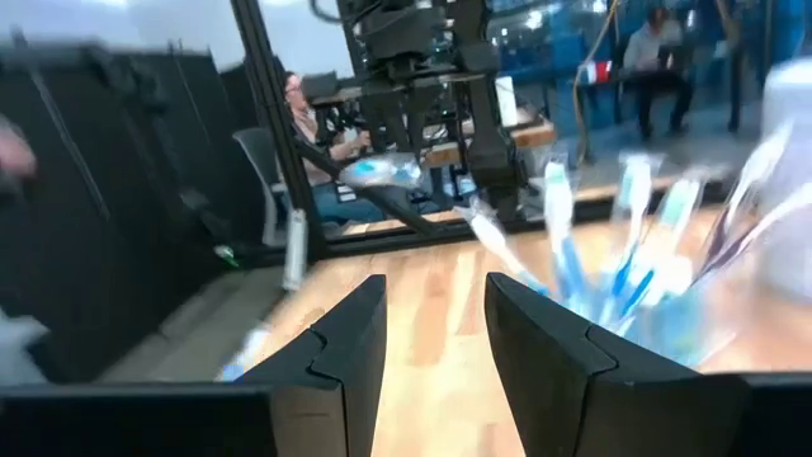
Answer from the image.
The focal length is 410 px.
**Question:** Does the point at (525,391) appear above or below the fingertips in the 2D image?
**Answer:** below

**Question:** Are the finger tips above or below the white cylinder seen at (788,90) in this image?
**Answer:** below

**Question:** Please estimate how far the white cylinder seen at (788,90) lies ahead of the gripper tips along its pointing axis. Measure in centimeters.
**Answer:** 27.7cm

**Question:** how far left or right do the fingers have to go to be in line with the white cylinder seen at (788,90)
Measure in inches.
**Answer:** right: 12.7in

